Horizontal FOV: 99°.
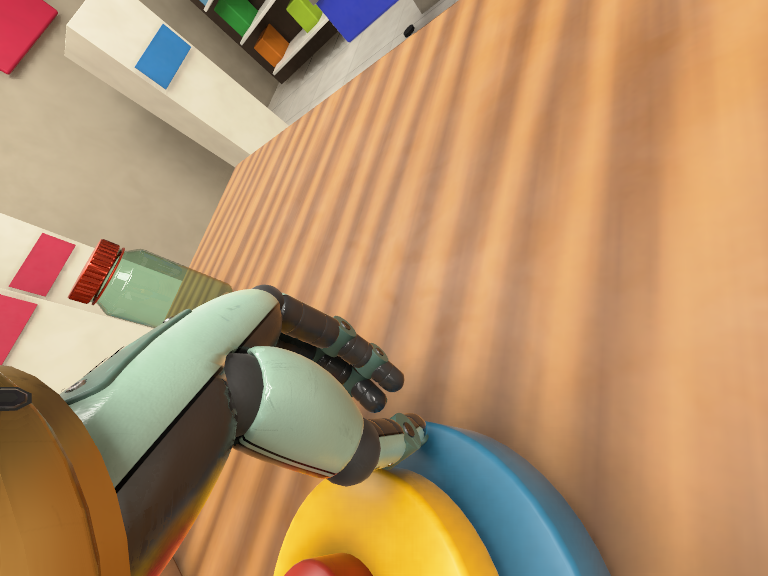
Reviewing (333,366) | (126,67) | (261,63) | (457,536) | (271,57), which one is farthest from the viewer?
(261,63)

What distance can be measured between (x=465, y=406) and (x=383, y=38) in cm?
344.8

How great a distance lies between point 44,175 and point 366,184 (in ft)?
14.603

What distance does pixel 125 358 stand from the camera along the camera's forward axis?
0.201 feet

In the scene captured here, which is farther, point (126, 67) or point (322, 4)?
point (126, 67)

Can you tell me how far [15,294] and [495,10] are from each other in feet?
8.097

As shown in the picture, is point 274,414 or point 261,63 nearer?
point 274,414

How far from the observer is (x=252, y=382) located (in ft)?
0.236

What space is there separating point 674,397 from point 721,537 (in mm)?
41

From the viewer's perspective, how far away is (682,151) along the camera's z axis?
5.84 inches

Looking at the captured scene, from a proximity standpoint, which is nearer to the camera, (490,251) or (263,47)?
(490,251)

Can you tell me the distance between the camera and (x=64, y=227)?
3261 millimetres

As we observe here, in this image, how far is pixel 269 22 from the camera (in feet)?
12.462

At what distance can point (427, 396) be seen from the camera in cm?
18.7

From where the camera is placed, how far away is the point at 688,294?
0.128 meters

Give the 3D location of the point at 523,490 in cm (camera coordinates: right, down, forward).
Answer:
(4.7, 6.8, 11.0)

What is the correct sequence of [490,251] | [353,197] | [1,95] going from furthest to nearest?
[1,95], [353,197], [490,251]

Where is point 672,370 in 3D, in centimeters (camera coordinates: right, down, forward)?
(10.8, 3.1, 12.2)

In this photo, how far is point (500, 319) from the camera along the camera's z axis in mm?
176

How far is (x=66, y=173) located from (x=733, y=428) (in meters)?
4.736

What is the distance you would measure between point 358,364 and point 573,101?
0.201 meters

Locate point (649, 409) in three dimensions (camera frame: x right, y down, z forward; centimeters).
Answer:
(9.9, 4.5, 12.2)

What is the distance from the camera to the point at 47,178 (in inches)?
125.50
